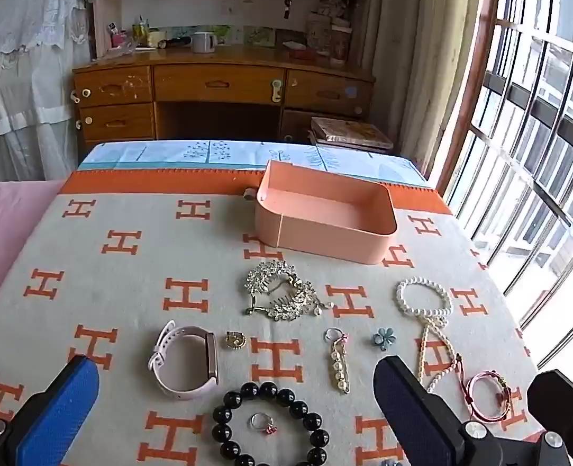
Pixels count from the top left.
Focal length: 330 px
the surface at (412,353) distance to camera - 29.9 centimetres
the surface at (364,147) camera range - 100.4 centimetres
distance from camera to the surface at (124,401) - 21.7 centimetres
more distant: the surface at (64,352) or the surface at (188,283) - the surface at (188,283)
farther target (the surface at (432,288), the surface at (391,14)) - the surface at (391,14)
